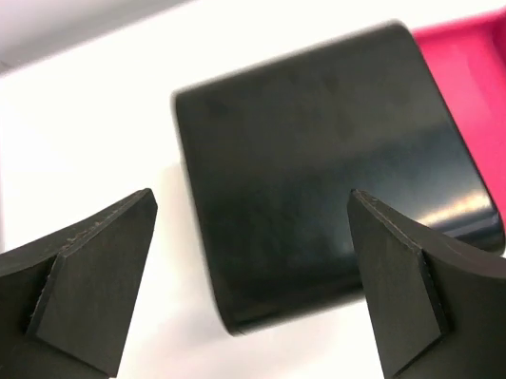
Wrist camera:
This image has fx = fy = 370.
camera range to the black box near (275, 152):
10.4 inches
